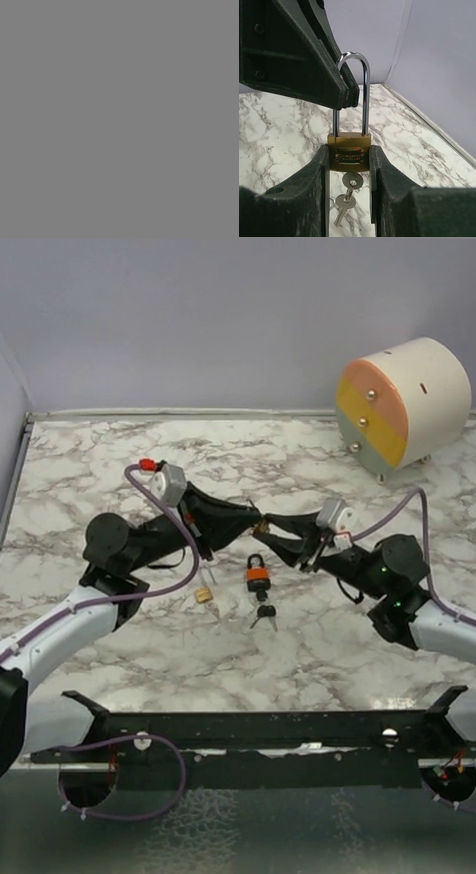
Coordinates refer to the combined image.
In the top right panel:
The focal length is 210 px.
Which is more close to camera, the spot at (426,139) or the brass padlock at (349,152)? the brass padlock at (349,152)
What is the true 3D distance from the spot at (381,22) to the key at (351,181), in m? 0.72 meters
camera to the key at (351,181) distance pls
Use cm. 15 centimeters
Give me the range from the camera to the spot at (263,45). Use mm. 142 millimeters
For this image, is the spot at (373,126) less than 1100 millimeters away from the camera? yes
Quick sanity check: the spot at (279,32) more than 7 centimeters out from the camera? yes
